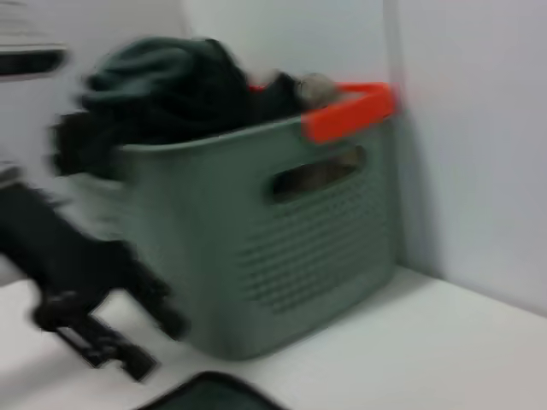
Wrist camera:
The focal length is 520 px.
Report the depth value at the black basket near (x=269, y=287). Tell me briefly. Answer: I don't see the black basket anywhere in the frame.
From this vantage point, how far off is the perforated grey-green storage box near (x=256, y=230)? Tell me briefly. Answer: Looks like 17.2 in.
